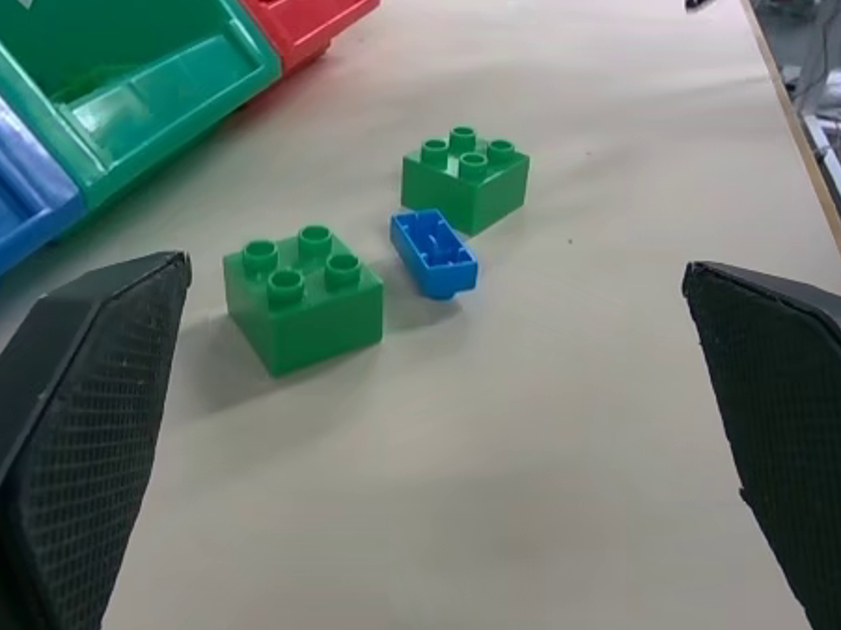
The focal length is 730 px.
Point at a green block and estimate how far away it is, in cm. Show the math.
Location: (303, 299)
Edge pixels: (233, 320), (373, 272)
Size in the image = √((373 − 233)² + (320 − 272)²) = 148 px
True size ≈ 4.0 cm
Distance = focal length × true size / size in the image = 730 × 4.0 / 148 = 19.7 cm
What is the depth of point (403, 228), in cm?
22.1
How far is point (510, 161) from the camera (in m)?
0.251
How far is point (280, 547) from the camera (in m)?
0.139
